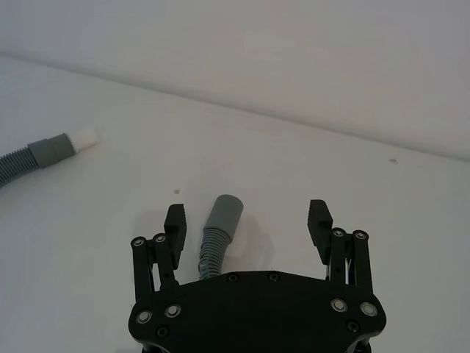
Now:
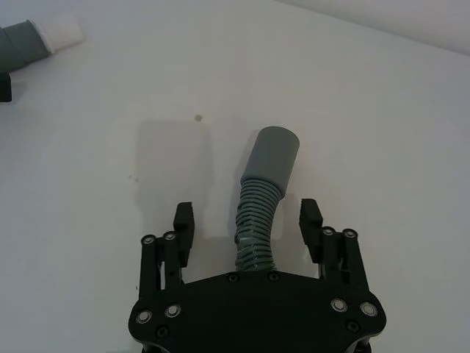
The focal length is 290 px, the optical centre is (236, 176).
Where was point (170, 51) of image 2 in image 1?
[157, 148]
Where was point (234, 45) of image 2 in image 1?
[202, 141]
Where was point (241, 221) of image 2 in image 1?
[202, 255]
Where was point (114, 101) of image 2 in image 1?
[118, 183]
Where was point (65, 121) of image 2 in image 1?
[84, 197]
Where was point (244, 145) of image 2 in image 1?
[208, 209]
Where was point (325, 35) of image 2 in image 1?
[266, 132]
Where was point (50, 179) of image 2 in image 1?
[72, 237]
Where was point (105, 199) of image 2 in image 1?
[110, 249]
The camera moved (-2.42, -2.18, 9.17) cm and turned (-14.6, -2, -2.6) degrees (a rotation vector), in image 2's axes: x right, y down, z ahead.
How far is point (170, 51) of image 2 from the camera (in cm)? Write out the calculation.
In image 1: (157, 148)
Lens distortion: small
With the camera's turn undone = (157, 148) rotated by (14.6, 2, 2.6) degrees = (166, 67)
Parallax in y = 67 − 51 = 16 px
Pixels from centre = 67 − 176 = -109 px
Depth = (focal length × move down − pixels from centre × move ahead) / parallax = (290 × (-2.18) − (-109) × 9.17) / 16 = (-632.2 − (-999.53)) / 16 = 367.33 / 16 = 23.0 cm
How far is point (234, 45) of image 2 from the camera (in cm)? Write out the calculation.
In image 1: (202, 141)
Lens distortion: small
With the camera's turn undone = (202, 141) rotated by (14.6, 2, 2.6) degrees = (214, 61)
Parallax in x = 214 − 234 = -20 px
Pixels from centre = 214 − 236 = -22 px
Depth = (focal length × move right − pixels from centre × move ahead) / parallax = (290 × (-2.42) − (-22) × 9.17) / (-20) = (-701.8 − (-201.74)) / (-20) = -500.06 / (-20) = 25.0 cm
